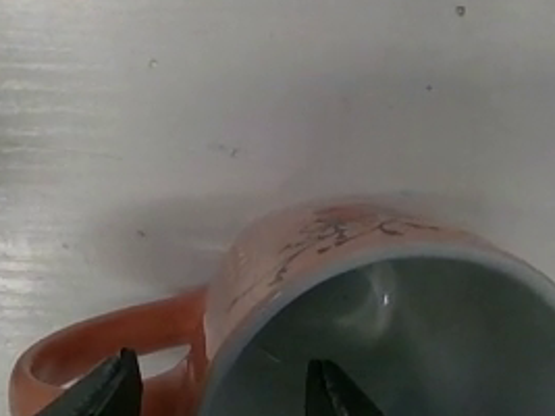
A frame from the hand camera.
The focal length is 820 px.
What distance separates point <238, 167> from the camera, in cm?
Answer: 23.8
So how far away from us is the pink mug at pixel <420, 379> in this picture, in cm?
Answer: 21.5
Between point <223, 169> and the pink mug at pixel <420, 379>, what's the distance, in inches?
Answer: 3.2
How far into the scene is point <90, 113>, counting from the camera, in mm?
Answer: 229
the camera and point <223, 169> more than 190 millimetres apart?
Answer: Yes.
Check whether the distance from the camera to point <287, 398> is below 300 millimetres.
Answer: Yes.
